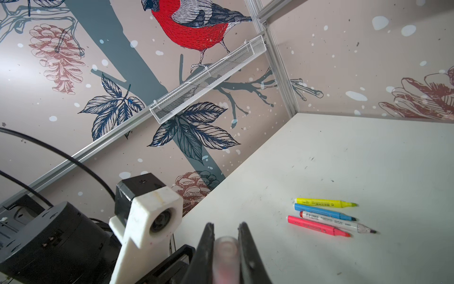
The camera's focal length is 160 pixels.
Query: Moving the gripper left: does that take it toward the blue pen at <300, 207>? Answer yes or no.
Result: No.
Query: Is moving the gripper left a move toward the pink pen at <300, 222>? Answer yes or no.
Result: No.
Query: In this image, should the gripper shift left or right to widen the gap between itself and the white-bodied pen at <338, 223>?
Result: Left.
